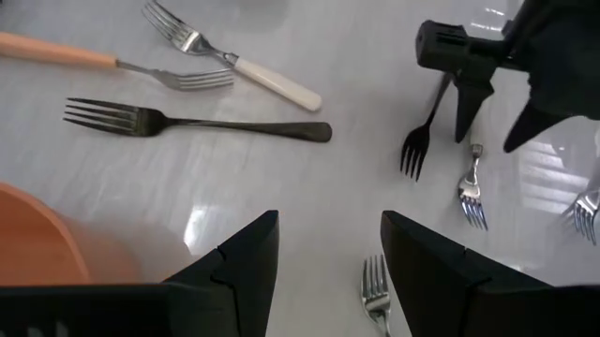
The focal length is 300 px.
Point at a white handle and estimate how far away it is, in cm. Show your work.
Position in the image: (267, 78)
Edge pixels: (236, 61), (321, 106)
Size in pixels = sqrt((321 - 236)**2 + (106 - 61)**2) = 96 px
Real size ~ 8.8 cm
Depth = focal length * real size / size in pixels = 300 * 8.8 / 96 = 27.5 cm
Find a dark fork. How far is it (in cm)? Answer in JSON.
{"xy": [127, 121], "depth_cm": 24.5}
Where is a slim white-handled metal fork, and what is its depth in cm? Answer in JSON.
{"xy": [186, 38], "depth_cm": 27.3}
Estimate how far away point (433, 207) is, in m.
0.294
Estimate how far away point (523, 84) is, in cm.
36.5
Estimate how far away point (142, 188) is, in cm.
24.6
